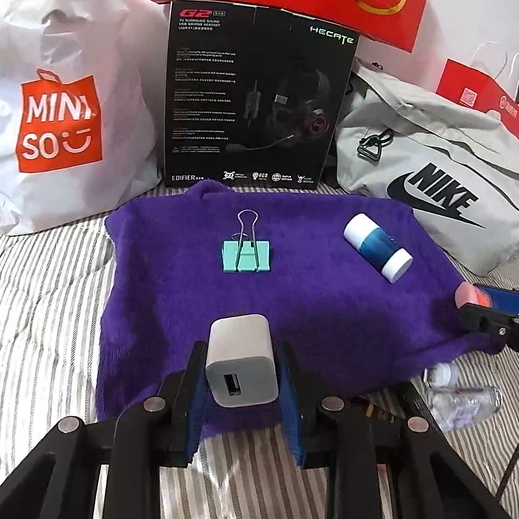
(1) A caption banner slides in from one edge of the photo. From which edge, top or bottom, must it come to cover the white charger before the binder clip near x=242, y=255?
Solution: bottom
(2) Which direction should the binder clip be pushed, away from the camera or toward the camera, so it ends up the same distance from the lens as the white charger?
Solution: toward the camera
